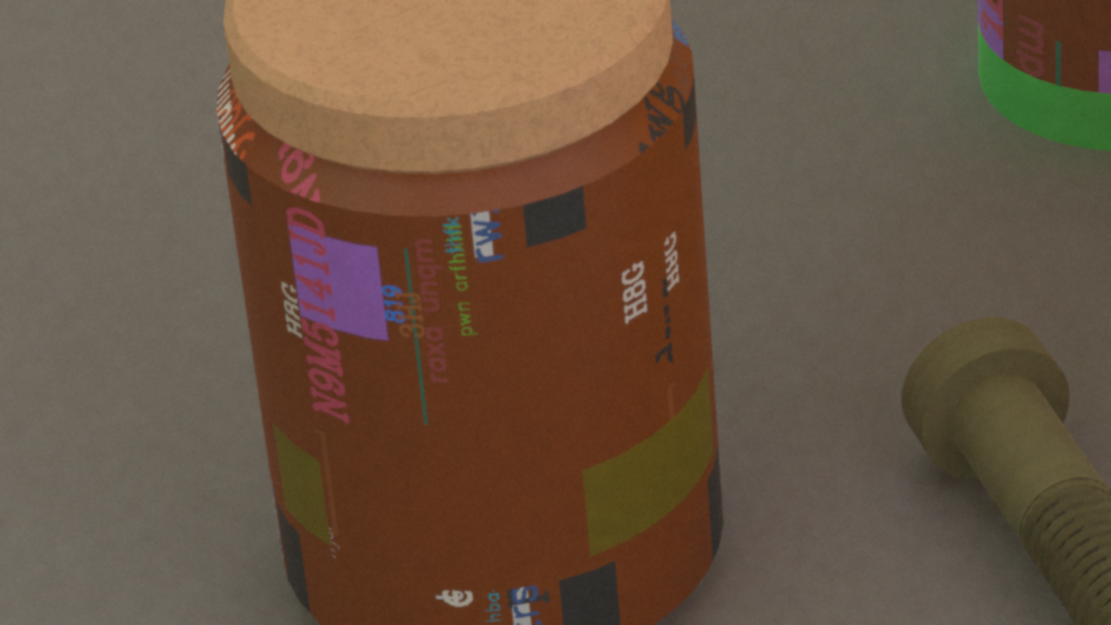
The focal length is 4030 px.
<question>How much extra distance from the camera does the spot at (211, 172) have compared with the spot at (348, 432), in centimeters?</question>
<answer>roughly 18.2 centimetres</answer>
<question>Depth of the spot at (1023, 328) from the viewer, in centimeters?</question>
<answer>roughly 79.2 centimetres</answer>
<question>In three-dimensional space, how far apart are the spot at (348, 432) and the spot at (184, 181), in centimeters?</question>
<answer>roughly 19.3 centimetres</answer>
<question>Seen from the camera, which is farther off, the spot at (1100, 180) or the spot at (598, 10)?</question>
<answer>the spot at (1100, 180)</answer>
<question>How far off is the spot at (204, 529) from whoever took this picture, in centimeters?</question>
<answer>roughly 80.4 centimetres</answer>
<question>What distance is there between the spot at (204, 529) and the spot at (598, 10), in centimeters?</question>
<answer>roughly 15.8 centimetres</answer>
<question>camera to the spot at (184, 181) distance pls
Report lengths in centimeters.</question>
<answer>roughly 90.8 centimetres</answer>
